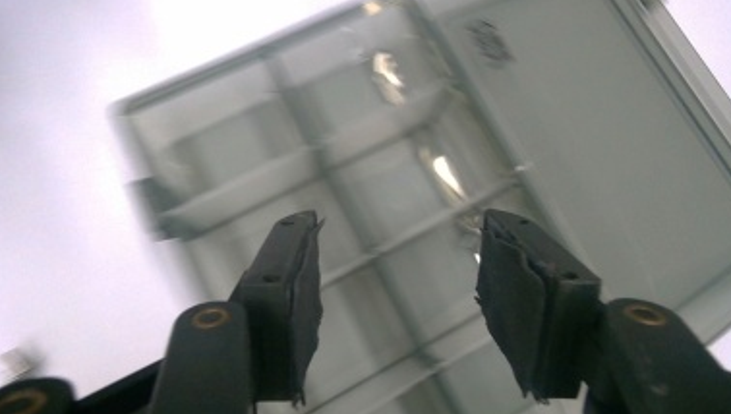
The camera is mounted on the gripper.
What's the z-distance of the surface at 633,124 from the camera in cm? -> 21.8 cm.
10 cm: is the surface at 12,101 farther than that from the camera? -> Yes.
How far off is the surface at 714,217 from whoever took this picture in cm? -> 21.1 cm.
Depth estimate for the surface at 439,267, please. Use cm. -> 20.1 cm.
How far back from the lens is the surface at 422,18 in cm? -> 18.6 cm.
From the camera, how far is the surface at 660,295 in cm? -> 19.7 cm.
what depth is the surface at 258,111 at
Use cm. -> 21.1 cm.
